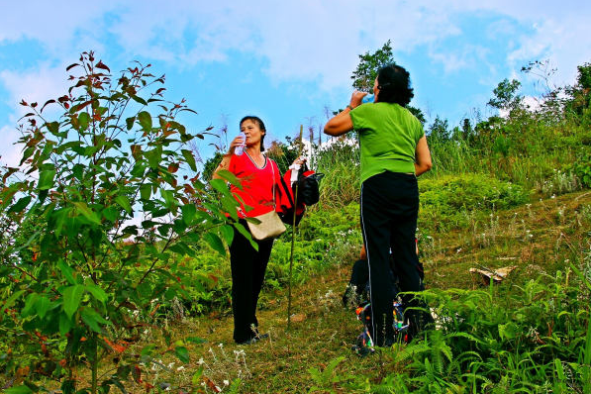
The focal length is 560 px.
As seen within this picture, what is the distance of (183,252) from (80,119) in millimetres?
681

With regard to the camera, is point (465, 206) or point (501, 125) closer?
point (465, 206)

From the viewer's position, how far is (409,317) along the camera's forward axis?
4070mm

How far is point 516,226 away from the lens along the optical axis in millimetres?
6650

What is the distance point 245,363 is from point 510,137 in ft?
29.7

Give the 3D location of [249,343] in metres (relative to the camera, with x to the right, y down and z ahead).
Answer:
(-0.40, 1.29, 5.03)

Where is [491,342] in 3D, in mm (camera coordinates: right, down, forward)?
(962, 708, 2752)

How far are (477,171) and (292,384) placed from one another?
26.3 ft

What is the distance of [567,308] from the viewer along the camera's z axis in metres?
2.88

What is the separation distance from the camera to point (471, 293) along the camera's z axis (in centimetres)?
306

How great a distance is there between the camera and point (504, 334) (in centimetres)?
271

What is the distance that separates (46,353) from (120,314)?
410 millimetres

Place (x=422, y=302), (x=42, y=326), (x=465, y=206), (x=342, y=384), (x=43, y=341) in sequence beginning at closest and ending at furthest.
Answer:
(x=42, y=326) < (x=43, y=341) < (x=342, y=384) < (x=422, y=302) < (x=465, y=206)

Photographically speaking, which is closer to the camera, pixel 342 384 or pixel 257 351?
pixel 342 384

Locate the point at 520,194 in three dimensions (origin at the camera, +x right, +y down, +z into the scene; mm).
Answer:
(3321, -40, 8134)

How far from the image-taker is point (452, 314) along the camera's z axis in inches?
117

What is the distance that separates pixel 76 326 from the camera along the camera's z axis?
2169mm

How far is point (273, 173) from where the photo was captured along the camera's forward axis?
5.27 meters

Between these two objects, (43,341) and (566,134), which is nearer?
(43,341)

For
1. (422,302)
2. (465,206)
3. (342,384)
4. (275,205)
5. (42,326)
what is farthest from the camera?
(465,206)

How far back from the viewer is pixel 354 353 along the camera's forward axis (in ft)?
13.1

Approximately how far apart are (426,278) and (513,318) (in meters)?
2.72

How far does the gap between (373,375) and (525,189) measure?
6.51 metres
